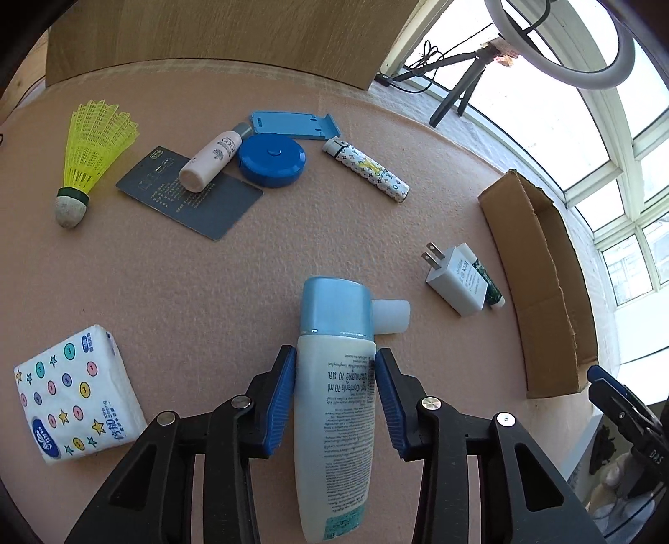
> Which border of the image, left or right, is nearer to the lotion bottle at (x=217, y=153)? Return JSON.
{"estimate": "left"}
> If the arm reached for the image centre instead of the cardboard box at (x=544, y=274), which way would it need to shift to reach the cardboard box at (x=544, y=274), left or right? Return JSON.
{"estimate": "right"}
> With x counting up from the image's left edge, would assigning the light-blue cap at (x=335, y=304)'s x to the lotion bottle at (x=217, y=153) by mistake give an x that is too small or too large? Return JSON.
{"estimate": "too large"}
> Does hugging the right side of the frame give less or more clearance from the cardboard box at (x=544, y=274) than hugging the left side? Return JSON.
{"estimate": "less"}
